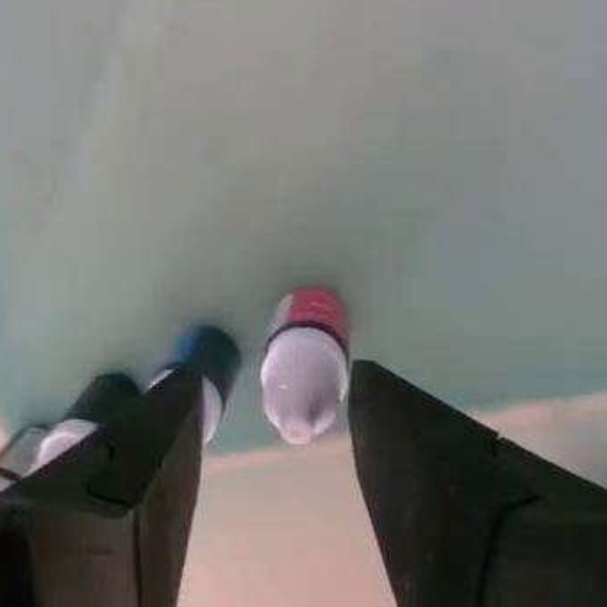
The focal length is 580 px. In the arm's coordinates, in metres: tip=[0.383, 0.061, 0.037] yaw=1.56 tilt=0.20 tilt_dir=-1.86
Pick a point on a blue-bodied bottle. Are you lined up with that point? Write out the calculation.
Blue-bodied bottle: pixel (215, 352)
Where the gripper would land: (282, 380)
Error right in the picture ≈ -0.020 m
Error up in the picture ≈ -0.007 m, after correcting for the viewing angle (in raw pixels, the point is above the landing spot)
Picture right, in the arm's axes = (cos(yaw), sin(yaw)) = (cos(1.56), sin(1.56)) = (0.011, 1.000)
Picture up, in the arm's axes = (-sin(yaw), cos(yaw)) = (-1.000, 0.011)
Move = error right × picture right + error up × picture up = -0.020 × (0.011, 1.000) + (-0.007) × (-1.000, 0.011) = (0.007, -0.020) m
Target = tip + move = (0.383, 0.061) + (0.007, -0.020) = (0.390, 0.041) m
Length of the move = √(0.007² + (-0.020)²) = 0.021 m
Lined up (within 0.02 m)? 0.021 ≥ 0.02, so no
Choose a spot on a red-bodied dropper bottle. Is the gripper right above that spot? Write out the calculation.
Red-bodied dropper bottle: pixel (306, 361)
Where the gripper would land: (282, 380)
Error right in the picture ≈ 0.004 m
Error up in the picture ≈ 0.003 m
Picture right, in the arm's axes = (cos(yaw), sin(yaw)) = (cos(1.56), sin(1.56)) = (0.011, 1.000)
Picture up, in the arm's axes = (-sin(yaw), cos(yaw)) = (-1.000, 0.011)
Move = error right × picture right + error up × picture up = 0.004 × (0.011, 1.000) + 0.003 × (-1.000, 0.011) = (-0.003, 0.004) m
Target = tip + move = (0.383, 0.061) + (-0.003, 0.004) = (0.380, 0.065) m
Length of the move = √((-0.003)² + 0.004²) = 0.005 m
Lined up (within 0.02 m)? 0.005 < 0.02, so yes
